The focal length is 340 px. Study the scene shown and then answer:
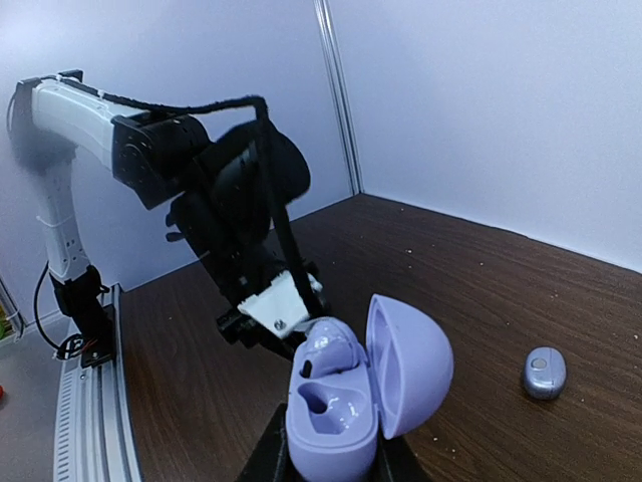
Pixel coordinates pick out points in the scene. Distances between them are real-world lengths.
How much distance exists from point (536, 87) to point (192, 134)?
21.28 inches

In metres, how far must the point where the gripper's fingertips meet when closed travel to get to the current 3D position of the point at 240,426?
0.296

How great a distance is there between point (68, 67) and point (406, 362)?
2.723 ft

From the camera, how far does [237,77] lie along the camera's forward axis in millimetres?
751

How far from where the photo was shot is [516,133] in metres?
0.536

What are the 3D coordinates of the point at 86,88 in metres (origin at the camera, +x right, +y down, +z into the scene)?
(-0.251, -0.157, 0.273)

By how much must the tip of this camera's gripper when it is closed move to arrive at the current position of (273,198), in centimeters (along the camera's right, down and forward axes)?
(-3.7, -8.2, 13.3)

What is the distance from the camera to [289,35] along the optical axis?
791 mm

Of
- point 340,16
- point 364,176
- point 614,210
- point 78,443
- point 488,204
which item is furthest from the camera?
point 364,176

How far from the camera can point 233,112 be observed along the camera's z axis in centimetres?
76.7

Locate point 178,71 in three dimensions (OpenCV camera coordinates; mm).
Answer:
(-339, -383, 668)

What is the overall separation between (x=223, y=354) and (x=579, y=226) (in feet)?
2.048

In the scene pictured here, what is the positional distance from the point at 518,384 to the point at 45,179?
63.0 centimetres

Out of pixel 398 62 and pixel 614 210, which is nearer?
pixel 614 210

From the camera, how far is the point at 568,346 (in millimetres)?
321

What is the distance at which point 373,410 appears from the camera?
0.223 ft

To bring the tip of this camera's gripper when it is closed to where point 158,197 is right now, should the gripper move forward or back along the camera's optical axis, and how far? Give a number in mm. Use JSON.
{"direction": "forward", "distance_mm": 157}

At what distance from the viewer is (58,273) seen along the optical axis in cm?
42.5

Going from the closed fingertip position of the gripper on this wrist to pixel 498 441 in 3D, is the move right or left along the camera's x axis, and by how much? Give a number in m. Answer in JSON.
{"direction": "right", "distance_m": 0.159}

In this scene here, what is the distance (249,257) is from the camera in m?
0.273

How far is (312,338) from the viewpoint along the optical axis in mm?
88

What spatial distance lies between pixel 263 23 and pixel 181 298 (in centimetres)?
68.8

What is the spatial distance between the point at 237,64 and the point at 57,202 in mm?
546

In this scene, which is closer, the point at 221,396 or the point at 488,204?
the point at 221,396

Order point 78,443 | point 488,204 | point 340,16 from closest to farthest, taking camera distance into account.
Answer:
point 78,443, point 488,204, point 340,16

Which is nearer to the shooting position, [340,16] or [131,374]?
[131,374]

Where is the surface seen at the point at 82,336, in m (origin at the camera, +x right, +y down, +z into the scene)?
(-0.451, 0.182, 0.503)
